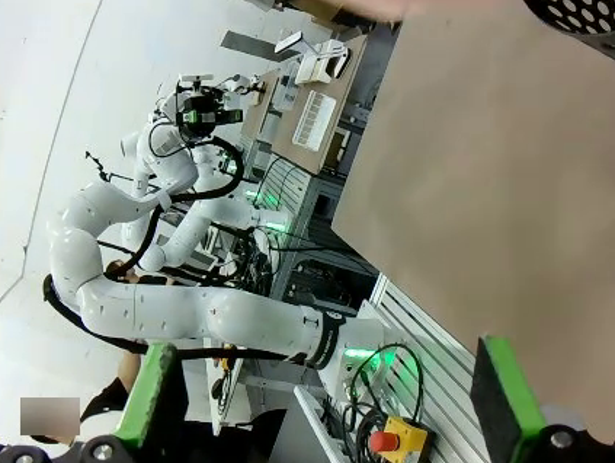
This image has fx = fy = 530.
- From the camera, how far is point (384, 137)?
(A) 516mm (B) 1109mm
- B
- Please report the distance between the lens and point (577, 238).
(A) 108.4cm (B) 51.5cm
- B
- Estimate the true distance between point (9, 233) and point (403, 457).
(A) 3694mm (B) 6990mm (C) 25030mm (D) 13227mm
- A
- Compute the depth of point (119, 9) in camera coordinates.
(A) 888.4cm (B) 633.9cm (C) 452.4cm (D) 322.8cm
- D
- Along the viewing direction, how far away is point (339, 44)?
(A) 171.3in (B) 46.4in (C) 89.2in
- C
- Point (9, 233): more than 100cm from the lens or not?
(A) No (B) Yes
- B
